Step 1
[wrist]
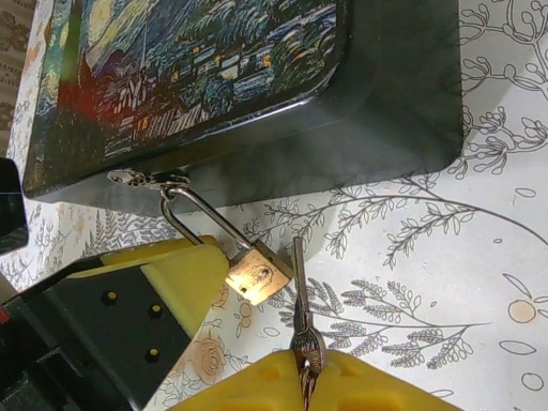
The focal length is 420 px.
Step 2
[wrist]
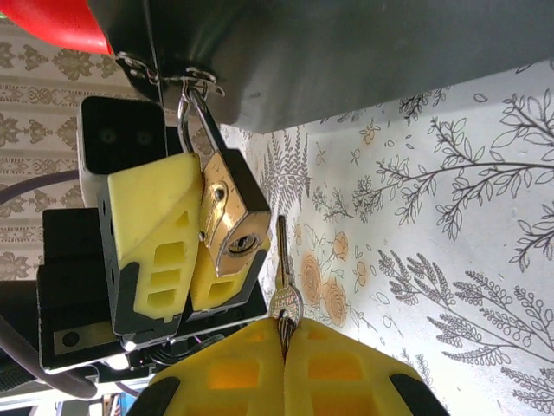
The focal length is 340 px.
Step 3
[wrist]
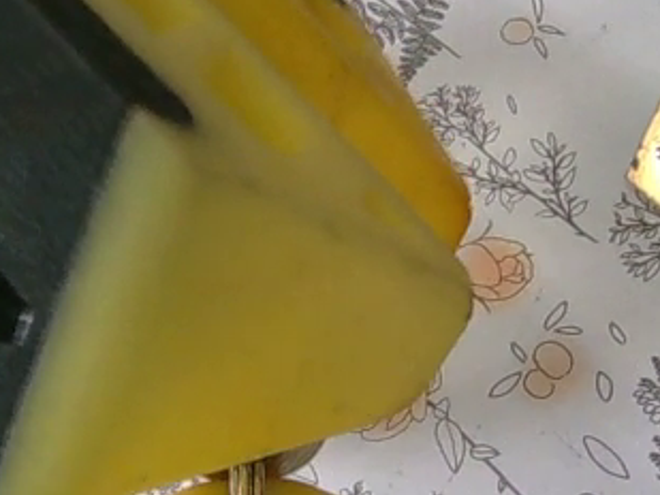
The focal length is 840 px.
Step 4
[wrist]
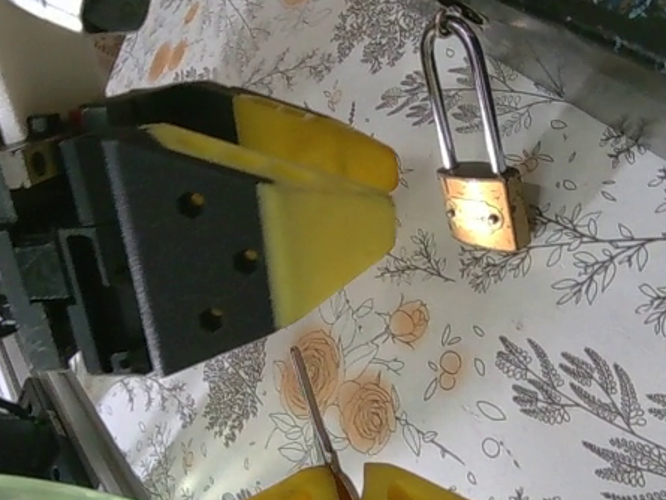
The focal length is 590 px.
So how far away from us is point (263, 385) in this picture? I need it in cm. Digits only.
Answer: 27.5
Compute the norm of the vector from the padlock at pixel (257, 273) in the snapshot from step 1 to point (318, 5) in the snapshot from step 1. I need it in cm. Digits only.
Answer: 12.9
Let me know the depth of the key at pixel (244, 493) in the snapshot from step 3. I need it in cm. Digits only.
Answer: 8.5
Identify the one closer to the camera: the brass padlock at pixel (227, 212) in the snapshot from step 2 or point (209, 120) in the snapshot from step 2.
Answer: brass padlock at pixel (227, 212) in the snapshot from step 2
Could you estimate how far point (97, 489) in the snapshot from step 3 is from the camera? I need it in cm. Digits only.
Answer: 5.9
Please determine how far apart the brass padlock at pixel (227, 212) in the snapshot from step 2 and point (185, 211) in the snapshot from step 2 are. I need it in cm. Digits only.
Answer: 2.0
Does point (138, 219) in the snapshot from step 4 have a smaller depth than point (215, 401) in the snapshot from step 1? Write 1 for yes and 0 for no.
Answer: 0
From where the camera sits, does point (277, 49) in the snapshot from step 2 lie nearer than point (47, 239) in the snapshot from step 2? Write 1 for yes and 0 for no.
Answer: 1
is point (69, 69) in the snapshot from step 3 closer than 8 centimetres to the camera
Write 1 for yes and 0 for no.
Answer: 1
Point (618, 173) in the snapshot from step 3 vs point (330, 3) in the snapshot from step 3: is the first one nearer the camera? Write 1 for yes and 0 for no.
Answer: 0
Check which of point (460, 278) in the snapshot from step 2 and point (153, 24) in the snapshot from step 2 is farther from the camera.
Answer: point (460, 278) in the snapshot from step 2
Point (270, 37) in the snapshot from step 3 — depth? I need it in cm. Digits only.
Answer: 9.2
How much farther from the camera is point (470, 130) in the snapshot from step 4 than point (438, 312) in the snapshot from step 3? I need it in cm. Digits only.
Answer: 15.3
